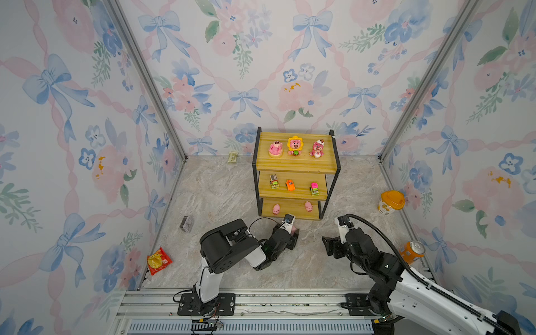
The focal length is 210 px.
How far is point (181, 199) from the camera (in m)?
1.046
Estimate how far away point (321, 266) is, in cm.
84.6
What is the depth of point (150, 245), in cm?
94.2
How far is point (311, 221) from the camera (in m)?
0.966
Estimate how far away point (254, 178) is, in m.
0.751
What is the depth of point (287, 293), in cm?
78.8
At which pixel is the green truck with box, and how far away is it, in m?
(273, 178), 0.855 m
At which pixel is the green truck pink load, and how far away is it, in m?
(314, 188), 0.835 m
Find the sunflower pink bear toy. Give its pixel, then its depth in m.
(295, 144), 0.721 m
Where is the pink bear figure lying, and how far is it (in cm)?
(317, 149), 71.6 cm
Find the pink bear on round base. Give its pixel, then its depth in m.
(276, 150), 0.728 m
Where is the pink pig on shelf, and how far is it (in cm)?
(308, 207), 97.6 cm
